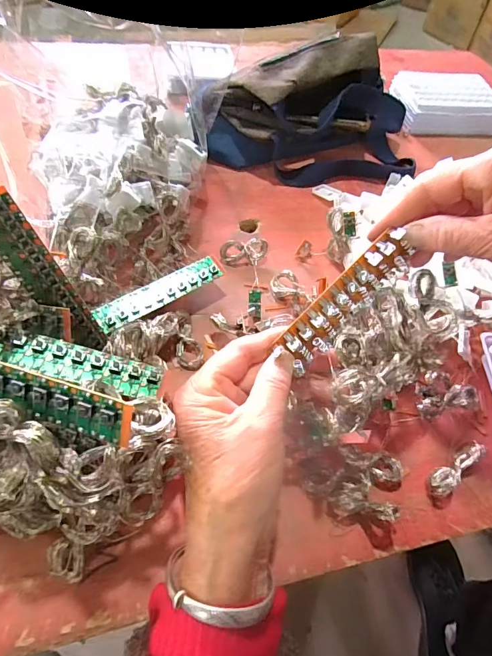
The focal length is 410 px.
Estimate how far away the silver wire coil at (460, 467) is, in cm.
27.8
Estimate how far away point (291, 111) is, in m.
0.404
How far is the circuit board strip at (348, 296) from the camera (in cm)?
24.9
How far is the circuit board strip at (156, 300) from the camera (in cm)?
32.1
